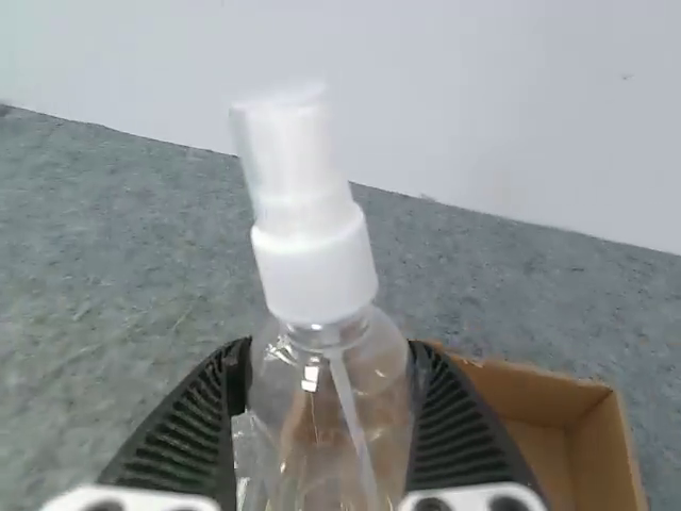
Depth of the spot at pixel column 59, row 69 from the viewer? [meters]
0.485
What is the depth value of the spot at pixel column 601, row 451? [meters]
0.286
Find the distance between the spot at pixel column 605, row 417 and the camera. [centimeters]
29.2
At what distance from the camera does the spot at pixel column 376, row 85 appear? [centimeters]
44.8
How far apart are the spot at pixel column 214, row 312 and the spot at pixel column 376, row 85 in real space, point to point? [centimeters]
25.2
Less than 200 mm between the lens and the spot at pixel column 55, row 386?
Nope.
